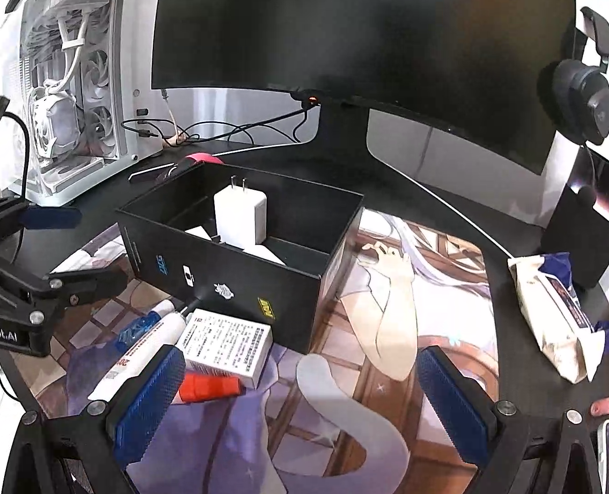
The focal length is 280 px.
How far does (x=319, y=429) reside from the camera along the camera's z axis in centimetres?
14.2

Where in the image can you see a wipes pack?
[554, 317]

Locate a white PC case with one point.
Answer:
[73,102]

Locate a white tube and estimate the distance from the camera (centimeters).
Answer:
[137, 354], 13.5 centimeters

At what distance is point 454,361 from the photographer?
186 millimetres

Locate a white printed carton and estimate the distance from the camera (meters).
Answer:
(226, 345), 0.164 meters

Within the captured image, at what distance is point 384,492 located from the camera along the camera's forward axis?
0.108 m

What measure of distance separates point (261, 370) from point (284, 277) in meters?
0.070

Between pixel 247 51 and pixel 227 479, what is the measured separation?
1.466 ft

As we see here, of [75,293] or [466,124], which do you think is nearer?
[75,293]

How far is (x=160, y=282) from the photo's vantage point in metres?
0.212

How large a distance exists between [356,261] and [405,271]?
5.1 centimetres

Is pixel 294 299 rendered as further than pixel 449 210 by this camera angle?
No

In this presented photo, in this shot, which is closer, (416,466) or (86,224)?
(416,466)

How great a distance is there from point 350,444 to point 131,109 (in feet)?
1.870

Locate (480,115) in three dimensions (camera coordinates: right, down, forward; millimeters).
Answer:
(203, -157, 255)

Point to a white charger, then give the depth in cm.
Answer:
(239,216), 25.1 cm

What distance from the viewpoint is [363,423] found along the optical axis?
0.146 metres

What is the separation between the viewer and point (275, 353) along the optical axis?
0.606 feet

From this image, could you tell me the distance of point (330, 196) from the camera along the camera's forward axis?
0.243 meters

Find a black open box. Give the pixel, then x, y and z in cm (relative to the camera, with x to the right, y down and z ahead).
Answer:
[243, 281], at (-3.7, 2.0, 16.7)

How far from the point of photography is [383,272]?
0.267m

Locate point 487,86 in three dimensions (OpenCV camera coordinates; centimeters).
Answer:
(20.7, -18.8, 23.3)
